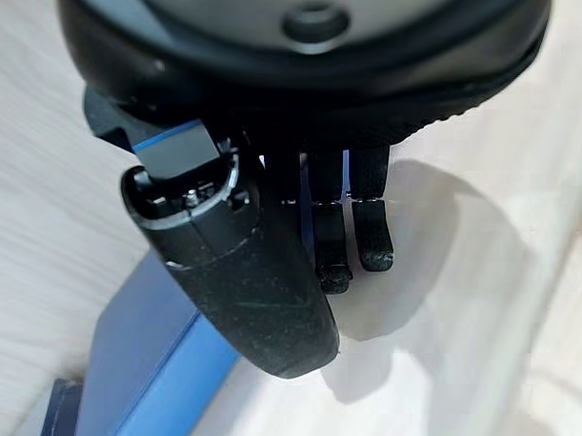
Q1. depth check: the spot at column 365, row 128 vs the spot at column 543, row 198, which is farther
A1. the spot at column 543, row 198

Q2. I'm wondering how far the spot at column 388, row 345 is from the spot at column 365, row 128.
A2. around 8.4 cm

Q3. Report the depth value at the spot at column 241, row 276.
A3. around 6.3 cm

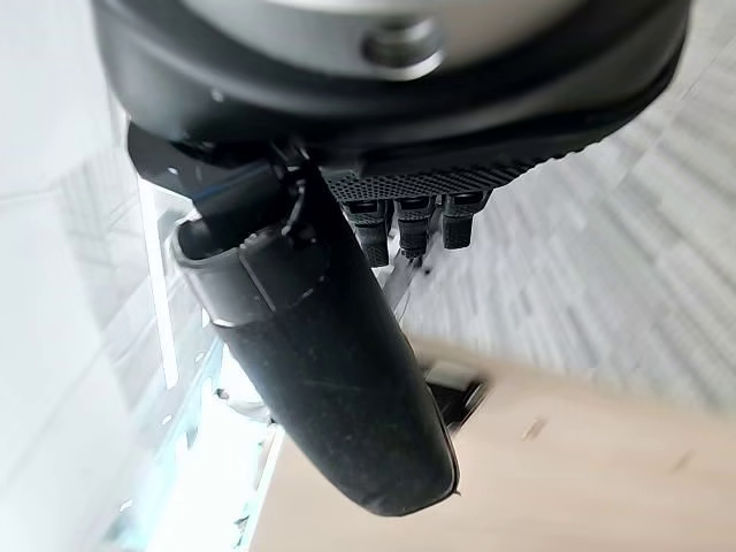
Q4. depth check: the spot at column 460, row 227 vs the spot at column 577, row 443, which is farther
A4. the spot at column 460, row 227

Q5. I'm wondering how far the spot at column 176, row 22 is from the spot at column 261, row 370.
A5. around 5.0 cm

Q6. Report the depth value at the spot at column 261, row 370.
A6. around 6.1 cm

